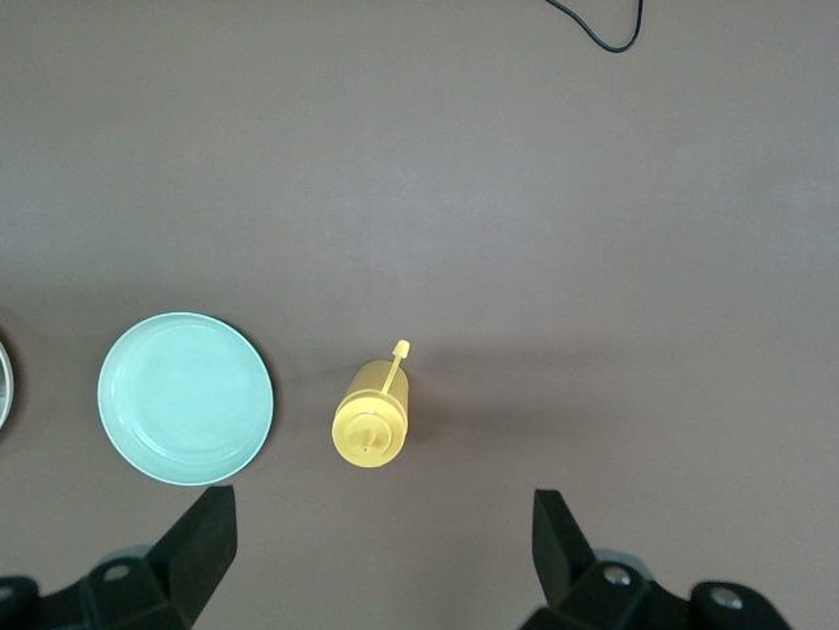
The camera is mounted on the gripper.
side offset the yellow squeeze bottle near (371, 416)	left 2.8 centimetres
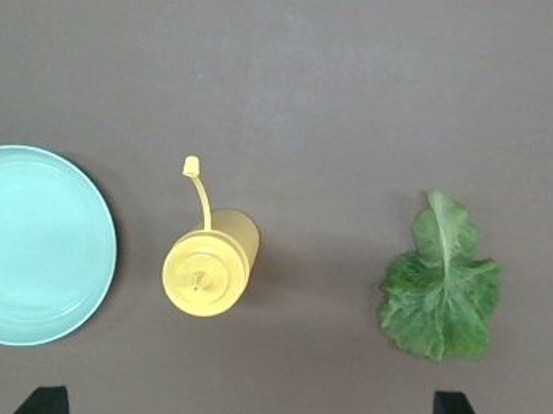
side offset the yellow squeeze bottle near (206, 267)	left 5.3 centimetres
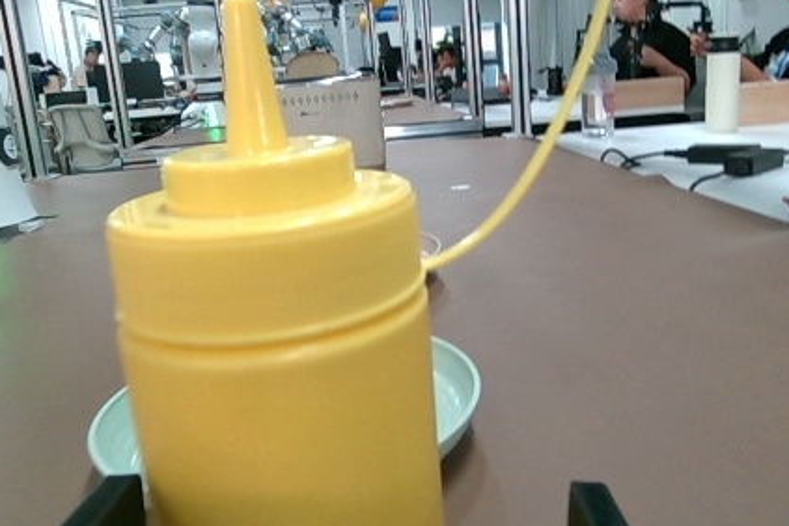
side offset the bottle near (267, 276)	left 1.2 centimetres
